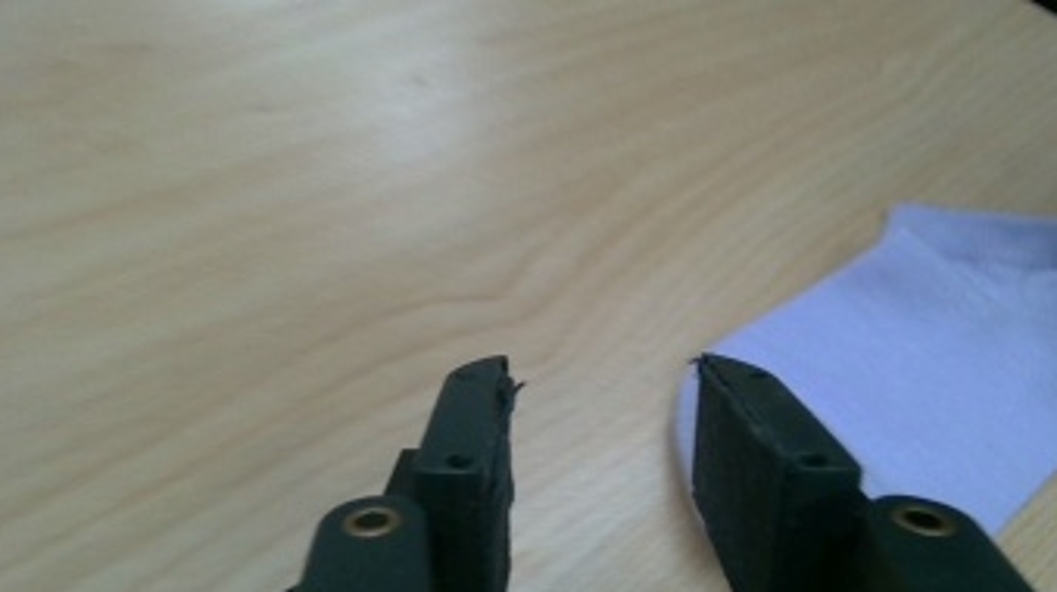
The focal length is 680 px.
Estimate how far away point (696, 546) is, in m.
0.162
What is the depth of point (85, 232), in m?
0.190
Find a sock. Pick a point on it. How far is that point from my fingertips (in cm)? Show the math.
Where the fingertips would meet: at (591, 419), depth ~ 11.4 cm
Sock: at (968, 350), depth ~ 20.4 cm
Ahead = object depth - fingertip depth = 20.4 - 11.4 = 9.0 cm
Right of the fingertips ~ 12.2 cm
Down from the fingertips ~ -1.5 cm
Distance = sqrt(ahead**2 + right**2 + down**2) = sqrt(9.0**2 + 12.2**2 + (-1.5)**2) = 15.2 cm
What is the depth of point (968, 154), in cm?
26.4
